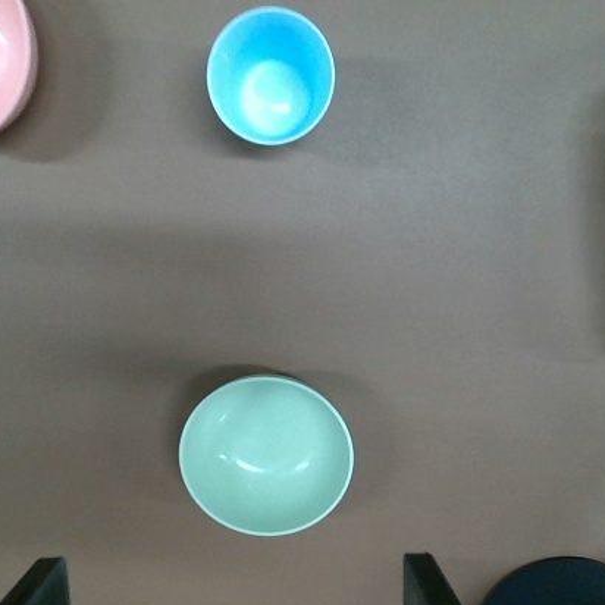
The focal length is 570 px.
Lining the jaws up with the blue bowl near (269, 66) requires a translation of 9 millimeters right and 236 millimeters up.
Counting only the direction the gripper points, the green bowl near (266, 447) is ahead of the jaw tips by 317 millimeters.
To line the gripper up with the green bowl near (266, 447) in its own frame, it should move 6 millimeters right and 56 millimeters down.
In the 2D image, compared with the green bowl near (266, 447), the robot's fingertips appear lower.
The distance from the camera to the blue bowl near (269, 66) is 403 millimeters.
